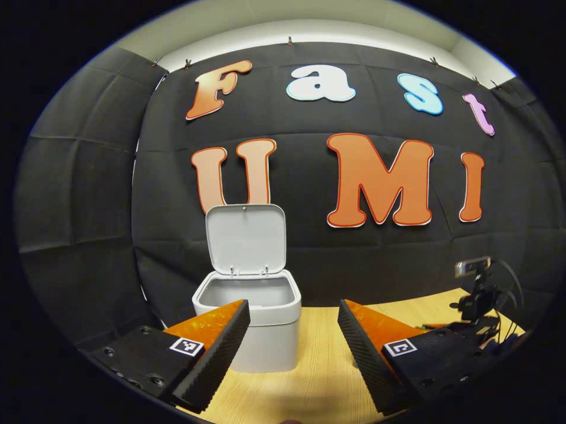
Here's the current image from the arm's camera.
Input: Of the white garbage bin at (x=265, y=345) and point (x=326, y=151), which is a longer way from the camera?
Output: Point (x=326, y=151) is farther.
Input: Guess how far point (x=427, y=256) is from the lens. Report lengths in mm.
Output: Around 532 millimeters.
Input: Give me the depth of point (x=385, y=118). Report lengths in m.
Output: I'd estimate 0.503 meters.
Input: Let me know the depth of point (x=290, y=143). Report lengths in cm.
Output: Point (x=290, y=143) sits about 58.3 centimeters away.
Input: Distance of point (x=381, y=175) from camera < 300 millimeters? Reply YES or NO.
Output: NO
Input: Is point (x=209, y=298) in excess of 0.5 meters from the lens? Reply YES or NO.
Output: NO
